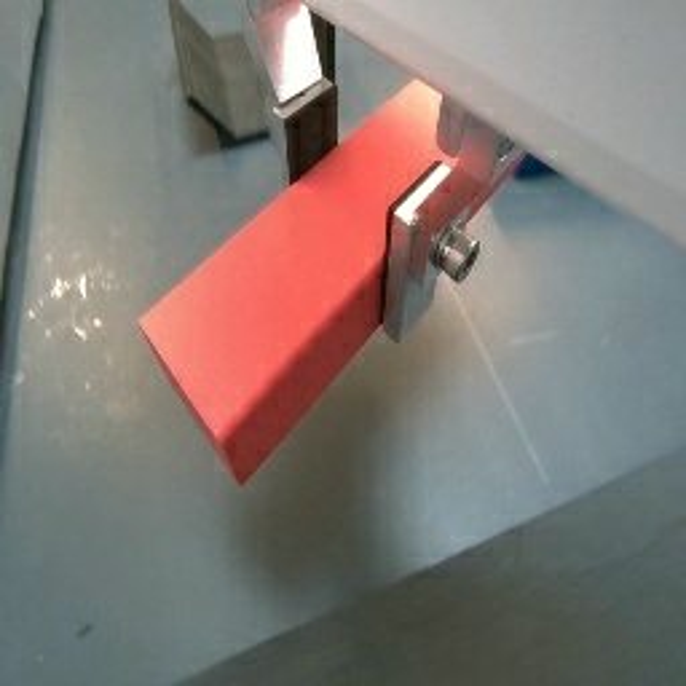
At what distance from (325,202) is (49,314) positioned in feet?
0.63

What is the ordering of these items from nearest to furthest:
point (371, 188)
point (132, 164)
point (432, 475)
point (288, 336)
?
point (288, 336) < point (371, 188) < point (432, 475) < point (132, 164)

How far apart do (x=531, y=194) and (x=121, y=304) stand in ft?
0.88

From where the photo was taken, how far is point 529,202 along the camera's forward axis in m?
0.28

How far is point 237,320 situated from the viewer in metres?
0.12

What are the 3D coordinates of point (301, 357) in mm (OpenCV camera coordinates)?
(-9, 3, 114)

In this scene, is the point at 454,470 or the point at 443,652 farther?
the point at 454,470

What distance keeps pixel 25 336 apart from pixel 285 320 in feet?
0.64

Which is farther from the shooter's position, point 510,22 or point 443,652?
point 443,652

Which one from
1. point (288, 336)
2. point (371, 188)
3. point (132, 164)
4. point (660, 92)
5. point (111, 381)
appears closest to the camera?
point (660, 92)

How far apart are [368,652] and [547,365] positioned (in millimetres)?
148

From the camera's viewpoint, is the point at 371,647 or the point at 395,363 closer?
the point at 371,647

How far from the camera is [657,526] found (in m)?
0.15

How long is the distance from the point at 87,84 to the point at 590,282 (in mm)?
397

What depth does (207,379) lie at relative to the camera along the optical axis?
0.11 m

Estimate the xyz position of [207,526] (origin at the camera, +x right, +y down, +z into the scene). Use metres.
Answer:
(-0.056, 0.061, 0.184)

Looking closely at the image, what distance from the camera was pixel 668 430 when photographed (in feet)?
0.67

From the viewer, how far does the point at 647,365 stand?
221mm

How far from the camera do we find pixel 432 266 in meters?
0.12

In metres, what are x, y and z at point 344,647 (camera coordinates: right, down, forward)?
(0.003, 0.079, 0.143)

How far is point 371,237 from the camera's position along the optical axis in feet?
0.42

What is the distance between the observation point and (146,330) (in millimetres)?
117

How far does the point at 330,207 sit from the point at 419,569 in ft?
0.39
